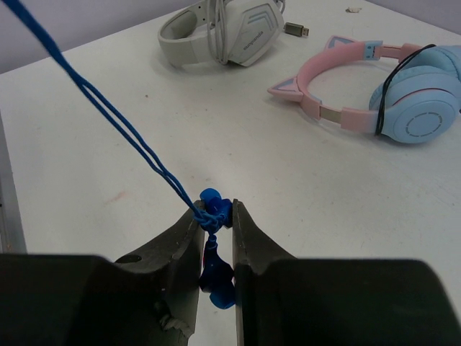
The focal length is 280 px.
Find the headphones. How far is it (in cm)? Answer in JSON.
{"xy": [243, 28], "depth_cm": 40.6}
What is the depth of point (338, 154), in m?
0.34
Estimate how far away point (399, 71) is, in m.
0.31
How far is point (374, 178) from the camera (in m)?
0.31
